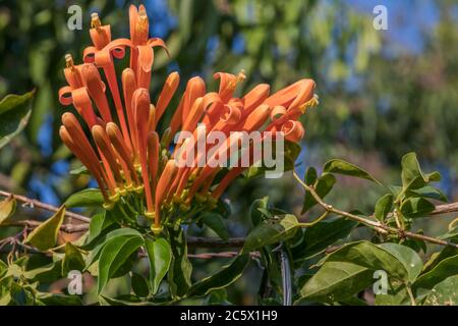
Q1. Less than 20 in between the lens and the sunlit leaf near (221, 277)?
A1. no

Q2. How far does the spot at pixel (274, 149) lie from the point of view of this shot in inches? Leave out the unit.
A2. 33.6

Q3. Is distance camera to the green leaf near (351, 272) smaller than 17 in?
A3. no

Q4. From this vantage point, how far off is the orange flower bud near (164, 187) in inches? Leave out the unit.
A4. 33.2

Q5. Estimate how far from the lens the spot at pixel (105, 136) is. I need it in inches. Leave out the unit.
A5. 33.2

